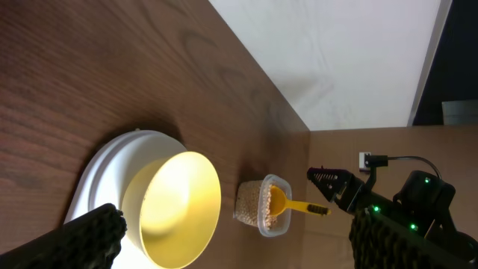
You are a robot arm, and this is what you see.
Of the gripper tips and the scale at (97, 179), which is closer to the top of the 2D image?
The scale at (97, 179).
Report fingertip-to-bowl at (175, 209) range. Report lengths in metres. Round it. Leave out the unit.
0.23
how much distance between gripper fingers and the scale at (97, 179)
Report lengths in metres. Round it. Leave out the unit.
0.19
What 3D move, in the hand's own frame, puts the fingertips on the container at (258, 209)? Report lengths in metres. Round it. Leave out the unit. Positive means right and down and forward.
0.03, 0.25, 0.27
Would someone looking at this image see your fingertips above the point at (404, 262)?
Yep.
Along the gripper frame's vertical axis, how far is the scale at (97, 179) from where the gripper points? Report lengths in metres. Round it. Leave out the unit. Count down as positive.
0.07
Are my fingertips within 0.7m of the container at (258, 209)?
Yep.
